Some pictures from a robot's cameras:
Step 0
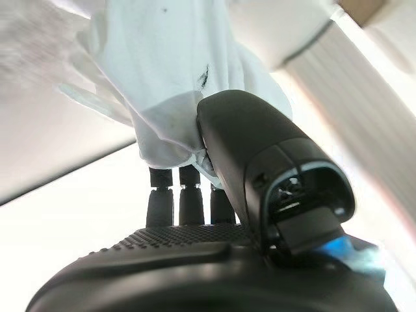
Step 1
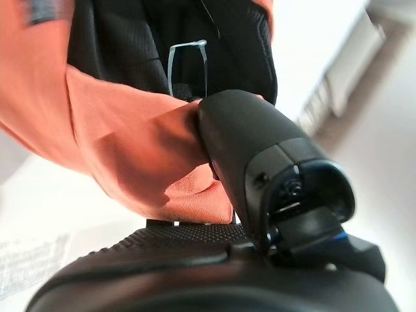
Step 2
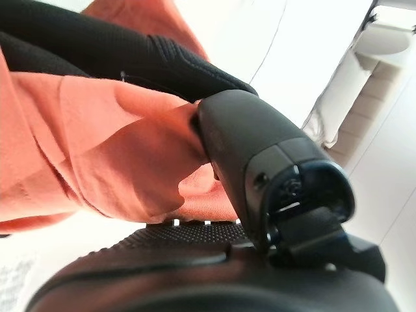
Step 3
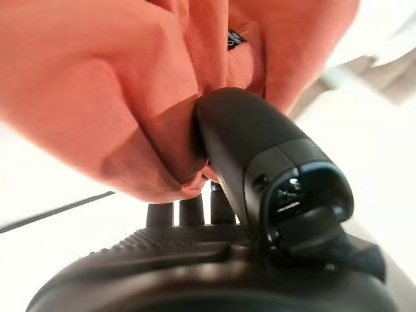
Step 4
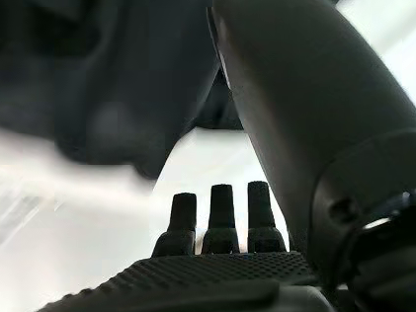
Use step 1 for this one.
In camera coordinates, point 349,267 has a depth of 0.05 m.
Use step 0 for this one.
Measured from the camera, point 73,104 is 1.32 m away.
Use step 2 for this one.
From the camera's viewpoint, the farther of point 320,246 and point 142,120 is point 142,120.
